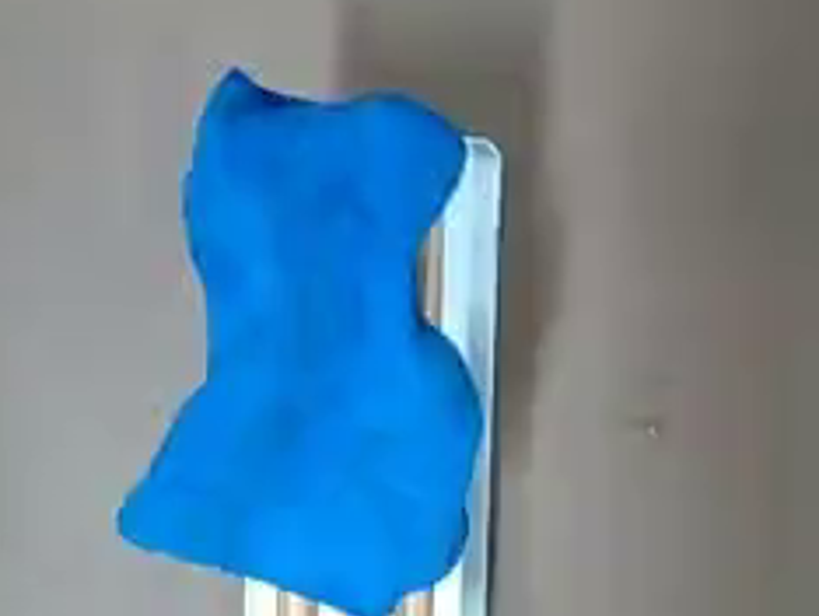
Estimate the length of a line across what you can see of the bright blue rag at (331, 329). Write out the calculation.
Physical size ≈ 15.8 cm
Edge pixels: (280, 586), (379, 96)
Size in the image = √((379 - 280)² + (586 - 96)²) = 500 px
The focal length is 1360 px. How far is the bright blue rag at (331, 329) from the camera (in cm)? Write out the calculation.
Distance = focal length × physical size / size in the image = 1360 × 15.8 / 500 = 43.0 cm
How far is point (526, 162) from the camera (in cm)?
57.9
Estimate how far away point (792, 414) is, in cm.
58.8
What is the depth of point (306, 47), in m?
0.575
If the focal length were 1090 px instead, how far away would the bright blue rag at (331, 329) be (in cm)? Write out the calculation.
Distance = focal length × physical size / size in the image = 1090 × 15.8 / 500 = 34.4 cm
